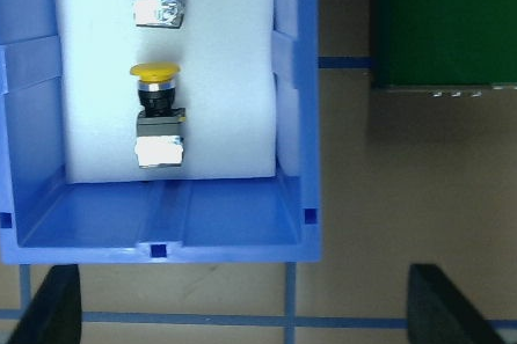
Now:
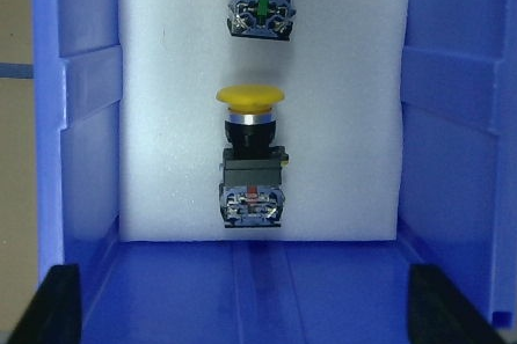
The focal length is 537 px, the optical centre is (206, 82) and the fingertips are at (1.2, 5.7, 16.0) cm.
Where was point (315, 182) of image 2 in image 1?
[212, 135]
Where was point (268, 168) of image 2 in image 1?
[169, 123]
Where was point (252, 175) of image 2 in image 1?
[158, 128]
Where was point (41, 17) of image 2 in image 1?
out of view
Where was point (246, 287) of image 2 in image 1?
[153, 208]
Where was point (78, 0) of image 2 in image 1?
[14, 4]
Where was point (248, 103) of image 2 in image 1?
[152, 75]
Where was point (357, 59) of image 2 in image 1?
[237, 41]
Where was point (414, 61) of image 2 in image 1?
[276, 42]
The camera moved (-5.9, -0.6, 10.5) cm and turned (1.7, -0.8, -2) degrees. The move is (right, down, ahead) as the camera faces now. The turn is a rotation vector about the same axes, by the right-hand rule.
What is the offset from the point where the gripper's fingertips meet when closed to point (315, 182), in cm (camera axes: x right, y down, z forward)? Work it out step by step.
Same point in image 1: (212, 135)
Lens distortion: small
With the camera's turn undone = (212, 135) rotated by (-1.7, 0.8, 2) degrees = (217, 151)
Disparity in x = 217 − 315 = -98 px
Pixels from centre = 217 − 206 = 11 px
Depth = (focal length × move right − pixels from centre × move ahead) / disparity = (537 × (-5.9) − 11 × 10.5) / (-98) = (-3168.3 − 115.5) / (-98) = -3283.8 / (-98) = 33.5 cm
Right of the camera = (x − centre x) × depth / focal length = (315 − 206) × 33.5 / 537 = 6.8 cm
Down from the camera = (y − centre y) × depth / focal length = (182 − 82) × 33.5 / 537 = 6.2 cm
From the fingertips = (right, down, depth) − fingertips = (6.8, 6.2, 33.5) − (1.2, 5.7, 16.0) = (5.6, 0.5, 17.5) cm
Is that point where the fingertips would close? no
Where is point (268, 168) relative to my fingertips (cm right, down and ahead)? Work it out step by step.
Same point in image 1: (169, 123)
Lens distortion: small
With the camera's turn undone = (169, 123) rotated by (-1.7, 0.8, 2) degrees = (175, 138)
Disparity in x = 175 − 268 = -93 px
Pixels from centre = 175 − 206 = -31 px
Depth = (focal length × move right − pixels from centre × move ahead) / disparity = (537 × (-5.9) − (-31) × 10.5) / (-93) = (-3168.3 − (-325.5)) / (-93) = -2842.8 / (-93) = 30.6 cm
Right of the camera = (x − centre x) × depth / focal length = (268 − 206) × 30.6 / 537 = 3.5 cm
Down from the camera = (y − centre y) × depth / focal length = (168 − 82) × 30.6 / 537 = 4.9 cm
From the fingertips = (right, down, depth) − fingertips = (3.5, 4.9, 30.6) − (1.2, 5.7, 16.0) = (2.3, -0.8, 14.6) cm
Is that point where the fingertips would close? no
